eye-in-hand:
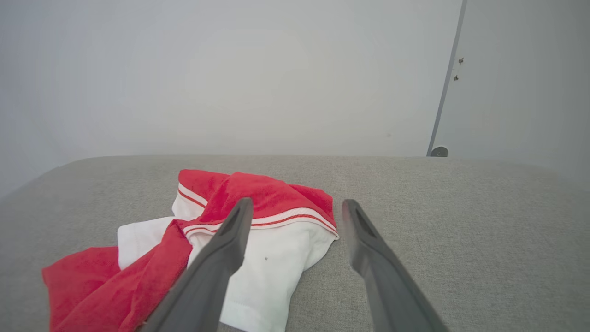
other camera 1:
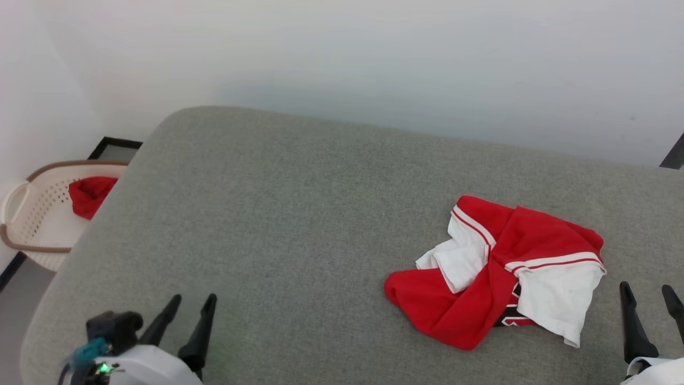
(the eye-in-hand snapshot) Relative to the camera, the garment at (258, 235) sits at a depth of 0.216 m.
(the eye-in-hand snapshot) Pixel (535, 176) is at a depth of 0.321 m.
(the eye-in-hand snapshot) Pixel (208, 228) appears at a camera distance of 0.215 m.
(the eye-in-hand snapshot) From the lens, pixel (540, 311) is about 0.174 m away.
